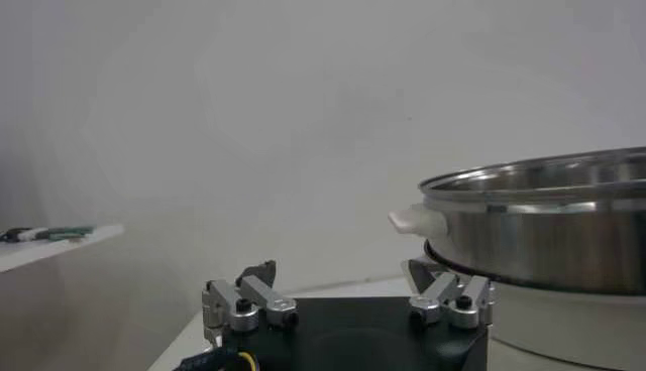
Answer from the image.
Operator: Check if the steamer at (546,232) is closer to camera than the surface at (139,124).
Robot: Yes.
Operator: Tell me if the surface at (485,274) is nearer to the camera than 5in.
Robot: No.
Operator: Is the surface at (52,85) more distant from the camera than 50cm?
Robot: Yes.
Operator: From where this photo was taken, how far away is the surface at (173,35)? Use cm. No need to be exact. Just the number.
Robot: 65
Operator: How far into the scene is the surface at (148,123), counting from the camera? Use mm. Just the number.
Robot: 673
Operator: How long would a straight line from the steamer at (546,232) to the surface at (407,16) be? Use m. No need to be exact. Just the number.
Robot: 0.56
